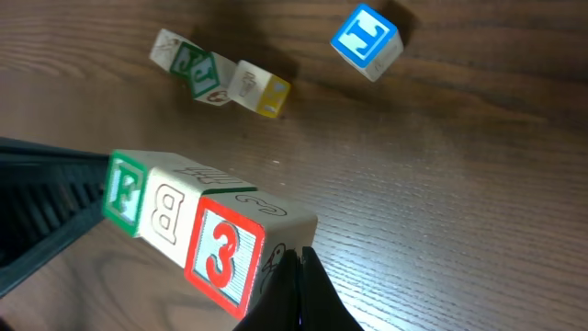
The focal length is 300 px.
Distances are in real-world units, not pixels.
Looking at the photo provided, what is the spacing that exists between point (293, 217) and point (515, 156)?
0.473ft

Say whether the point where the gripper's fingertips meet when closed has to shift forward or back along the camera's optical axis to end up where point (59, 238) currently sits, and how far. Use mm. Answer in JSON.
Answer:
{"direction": "forward", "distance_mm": 38}

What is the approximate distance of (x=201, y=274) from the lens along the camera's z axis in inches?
3.69

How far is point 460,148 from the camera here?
0.18 meters

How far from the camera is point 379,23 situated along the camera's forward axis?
0.17 meters

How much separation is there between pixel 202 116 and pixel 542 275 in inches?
10.49

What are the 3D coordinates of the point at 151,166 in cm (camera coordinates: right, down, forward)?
(-5.4, 0.1, 11.5)

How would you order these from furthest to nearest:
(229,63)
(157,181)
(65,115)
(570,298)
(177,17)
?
(65,115), (177,17), (229,63), (570,298), (157,181)

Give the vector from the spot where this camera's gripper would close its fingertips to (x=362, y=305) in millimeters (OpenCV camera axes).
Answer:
(49, 62, 108)

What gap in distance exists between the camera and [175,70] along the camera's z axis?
256 millimetres

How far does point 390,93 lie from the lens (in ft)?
0.65

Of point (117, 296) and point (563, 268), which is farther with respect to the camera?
point (117, 296)

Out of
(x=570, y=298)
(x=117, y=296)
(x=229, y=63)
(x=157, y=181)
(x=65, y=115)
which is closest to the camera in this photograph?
(x=157, y=181)

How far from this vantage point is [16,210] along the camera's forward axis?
0.417 ft

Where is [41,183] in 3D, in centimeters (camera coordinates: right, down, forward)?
(-10.8, 0.8, 12.8)

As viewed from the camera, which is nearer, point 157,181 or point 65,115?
point 157,181

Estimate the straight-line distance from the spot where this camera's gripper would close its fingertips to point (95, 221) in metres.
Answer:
0.10

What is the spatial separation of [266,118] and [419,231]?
0.14m

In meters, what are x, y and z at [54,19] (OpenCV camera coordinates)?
(-0.322, -0.197, 0.402)

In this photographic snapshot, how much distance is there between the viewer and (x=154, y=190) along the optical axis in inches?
4.33

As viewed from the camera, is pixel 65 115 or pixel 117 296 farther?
pixel 65 115

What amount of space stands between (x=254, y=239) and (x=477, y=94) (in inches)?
6.42

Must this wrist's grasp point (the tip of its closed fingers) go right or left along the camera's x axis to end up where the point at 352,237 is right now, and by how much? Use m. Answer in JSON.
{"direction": "right", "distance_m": 0.043}

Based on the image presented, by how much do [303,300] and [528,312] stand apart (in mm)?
169

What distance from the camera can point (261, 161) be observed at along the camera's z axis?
24.3cm

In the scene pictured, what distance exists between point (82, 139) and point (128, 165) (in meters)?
0.31

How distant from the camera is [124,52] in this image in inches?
13.01
